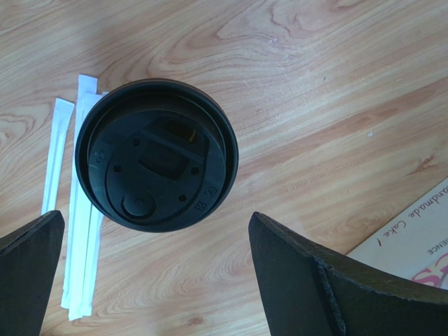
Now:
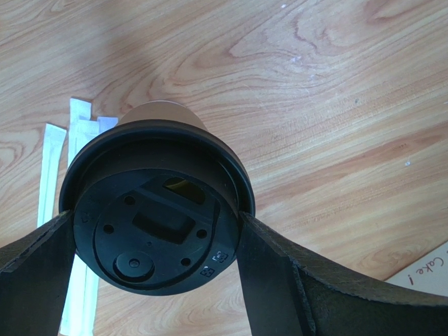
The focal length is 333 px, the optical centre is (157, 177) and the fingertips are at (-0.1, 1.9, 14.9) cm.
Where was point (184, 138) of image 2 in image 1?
[179, 92]
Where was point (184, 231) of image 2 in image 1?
[180, 170]
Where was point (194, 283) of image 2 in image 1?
[189, 218]
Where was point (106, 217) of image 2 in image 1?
[116, 157]
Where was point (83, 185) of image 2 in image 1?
[96, 132]
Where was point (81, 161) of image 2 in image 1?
[94, 115]
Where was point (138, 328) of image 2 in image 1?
[134, 300]
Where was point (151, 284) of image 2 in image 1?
[153, 220]
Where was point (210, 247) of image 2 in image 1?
[202, 183]
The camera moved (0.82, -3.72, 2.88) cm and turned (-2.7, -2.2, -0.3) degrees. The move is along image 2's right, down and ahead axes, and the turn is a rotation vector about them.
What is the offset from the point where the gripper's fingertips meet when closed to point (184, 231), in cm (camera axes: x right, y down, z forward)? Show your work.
Same point in image 1: (180, 170)
Lens distortion: small
Without the rotation = (180, 170) rotated by (2.7, 2.2, 0.3) degrees = (193, 154)
Shift in y = 154 - 231 = -77 px
Pixels from centre = 154 - 177 = -23 px
Depth = (focal length * move down - pixels from centre * move ahead) / shift = (333 * (-3.72) - (-23) * 2.88) / (-77) = (-1238.76 - (-66.24)) / (-77) = -1172.52 / (-77) = 15.2 cm
Right of the camera = (x - centre x) * depth / focal length = (184 - 157) * 15.2 / 333 = 1.2 cm
Down from the camera = (y - centre y) * depth / focal length = (231 - 177) * 15.2 / 333 = 2.5 cm
Offset = (right, down, depth) - fingertips = (1.2, 2.5, 15.2) - (-0.1, 1.9, 14.9) = (1.3, 0.6, 0.3) cm
Between the fingers? yes
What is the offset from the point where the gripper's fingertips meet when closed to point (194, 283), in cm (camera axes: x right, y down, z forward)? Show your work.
Same point in image 1: (189, 218)
Lens distortion: small
Without the rotation = (189, 218) rotated by (2.7, 2.2, 0.3) degrees = (202, 202)
Shift in y = 202 - 283 = -81 px
Pixels from centre = 202 - 177 = 25 px
Depth = (focal length * move down - pixels from centre * move ahead) / shift = (333 * (-3.72) - 25 * 2.88) / (-81) = (-1238.76 - 72) / (-81) = -1310.76 / (-81) = 16.2 cm
Right of the camera = (x - centre x) * depth / focal length = (194 - 157) * 16.2 / 333 = 1.8 cm
Down from the camera = (y - centre y) * depth / focal length = (283 - 177) * 16.2 / 333 = 5.2 cm
Offset = (right, down, depth) - fingertips = (1.8, 5.2, 16.2) - (-0.1, 1.9, 14.9) = (1.9, 3.3, 1.3) cm
Between the fingers? no
